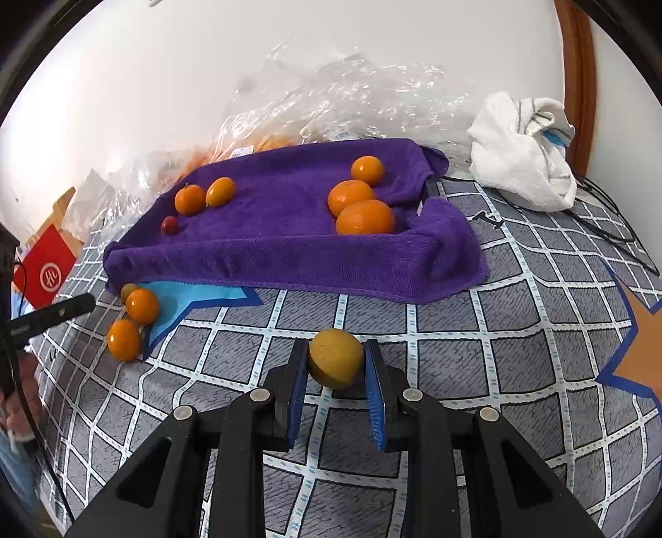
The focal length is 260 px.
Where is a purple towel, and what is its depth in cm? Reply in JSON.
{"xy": [285, 243], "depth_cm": 15.4}
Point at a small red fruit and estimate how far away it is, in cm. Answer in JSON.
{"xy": [170, 225], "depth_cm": 25.1}
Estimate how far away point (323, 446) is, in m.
0.100
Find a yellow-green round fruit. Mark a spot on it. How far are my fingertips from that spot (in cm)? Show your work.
Where the fingertips would meet: pixel (337, 351), depth: about 12.9 cm
Yellow-green round fruit: pixel (335, 358), depth: about 10.5 cm
Ahead = object depth - fingertip depth = 10.5 - 12.9 = -2.4 cm
Right of the fingertips: about -0.1 cm
Down from the fingertips: about -0.4 cm
Total distance = sqrt(ahead^2 + right^2 + down^2) = sqrt((-2.4)^2 + (-0.1)^2 + (-0.4)^2) = 2.4 cm
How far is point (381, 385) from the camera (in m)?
0.086
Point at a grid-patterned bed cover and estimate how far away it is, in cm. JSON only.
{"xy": [476, 364], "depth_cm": 11.4}
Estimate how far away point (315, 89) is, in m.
0.336
